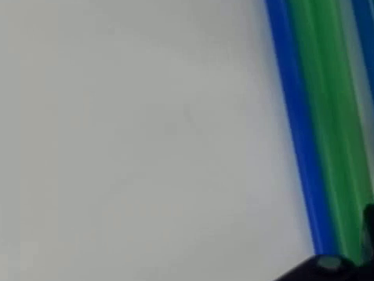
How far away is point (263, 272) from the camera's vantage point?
0.603 ft

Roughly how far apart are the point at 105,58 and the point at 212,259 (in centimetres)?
7.6

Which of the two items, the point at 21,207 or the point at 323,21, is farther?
the point at 21,207

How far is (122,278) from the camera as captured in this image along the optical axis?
0.191 m

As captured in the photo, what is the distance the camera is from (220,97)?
0.590ft

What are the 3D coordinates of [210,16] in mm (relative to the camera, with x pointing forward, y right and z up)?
(178, 8, 40)

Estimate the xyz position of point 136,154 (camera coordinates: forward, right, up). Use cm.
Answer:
(18.6, -1.6, -0.5)

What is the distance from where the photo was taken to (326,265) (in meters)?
0.116

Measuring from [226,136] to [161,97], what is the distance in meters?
0.025

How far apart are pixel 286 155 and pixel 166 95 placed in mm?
44

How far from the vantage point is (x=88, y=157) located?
0.188 m

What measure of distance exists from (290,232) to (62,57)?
0.094 m

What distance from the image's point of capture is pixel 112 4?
182 mm

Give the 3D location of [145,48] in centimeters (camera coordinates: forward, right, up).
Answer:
(18.2, -1.2, 3.0)

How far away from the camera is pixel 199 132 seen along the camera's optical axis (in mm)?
182

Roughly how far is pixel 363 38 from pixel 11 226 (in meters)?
0.133

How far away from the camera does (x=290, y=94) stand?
175 millimetres

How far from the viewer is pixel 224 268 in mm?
185

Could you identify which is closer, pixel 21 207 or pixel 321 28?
pixel 321 28
